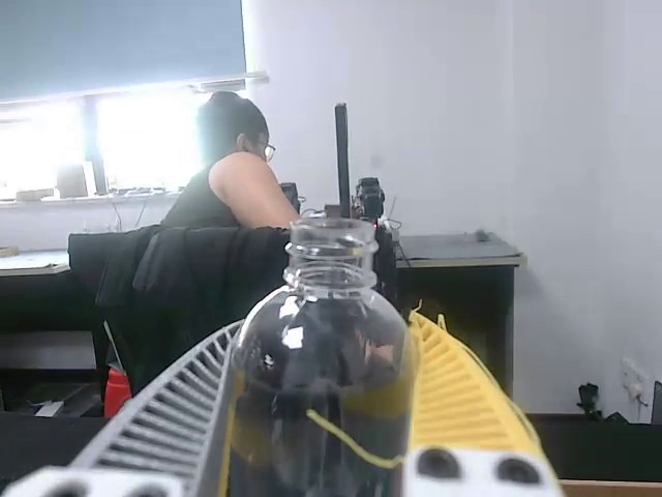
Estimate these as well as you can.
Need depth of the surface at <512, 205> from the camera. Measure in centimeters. 196.3 cm
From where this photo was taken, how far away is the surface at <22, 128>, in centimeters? 234.2 cm
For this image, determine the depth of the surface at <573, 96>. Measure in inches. 63.2 in
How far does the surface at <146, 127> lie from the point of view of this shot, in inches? 89.4 in
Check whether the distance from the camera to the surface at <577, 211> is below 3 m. yes
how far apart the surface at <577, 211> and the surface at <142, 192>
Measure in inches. 74.1 in
